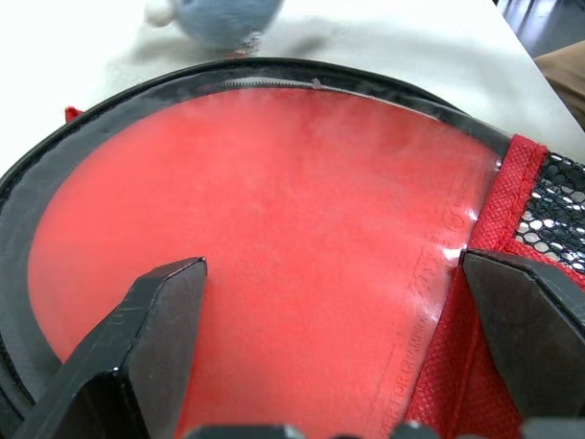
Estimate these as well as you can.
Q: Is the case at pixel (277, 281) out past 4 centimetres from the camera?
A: Yes.
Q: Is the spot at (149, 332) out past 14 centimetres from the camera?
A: No.
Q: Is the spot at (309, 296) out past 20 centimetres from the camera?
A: No.
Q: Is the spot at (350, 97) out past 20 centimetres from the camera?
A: No.
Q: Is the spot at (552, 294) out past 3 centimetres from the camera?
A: Yes.
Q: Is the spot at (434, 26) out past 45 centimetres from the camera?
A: No.
